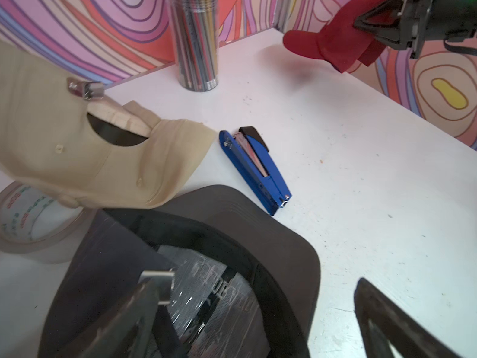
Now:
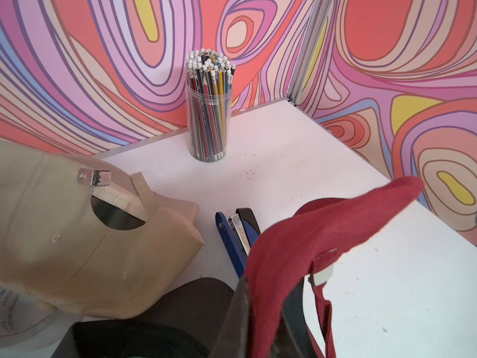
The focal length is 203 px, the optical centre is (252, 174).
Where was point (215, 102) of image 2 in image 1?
[202, 8]
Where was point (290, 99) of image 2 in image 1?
[277, 29]
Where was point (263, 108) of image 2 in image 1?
[251, 37]
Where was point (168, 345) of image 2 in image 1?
[195, 235]
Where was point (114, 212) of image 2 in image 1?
[114, 131]
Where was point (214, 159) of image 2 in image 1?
[207, 88]
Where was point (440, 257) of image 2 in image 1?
[435, 156]
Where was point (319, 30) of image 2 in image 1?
out of view
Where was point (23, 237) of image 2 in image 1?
[25, 141]
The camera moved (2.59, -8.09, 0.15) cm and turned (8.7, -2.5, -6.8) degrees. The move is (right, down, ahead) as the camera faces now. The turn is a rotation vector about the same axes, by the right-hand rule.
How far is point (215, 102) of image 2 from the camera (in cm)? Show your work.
In image 1: (202, 8)
Lens distortion: small, but non-square pixels can throw off triangulation
Depth ≈ 35.5 cm
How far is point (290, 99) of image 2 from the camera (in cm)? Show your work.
In image 1: (277, 29)
Lens distortion: small, but non-square pixels can throw off triangulation
Depth ≈ 74.1 cm
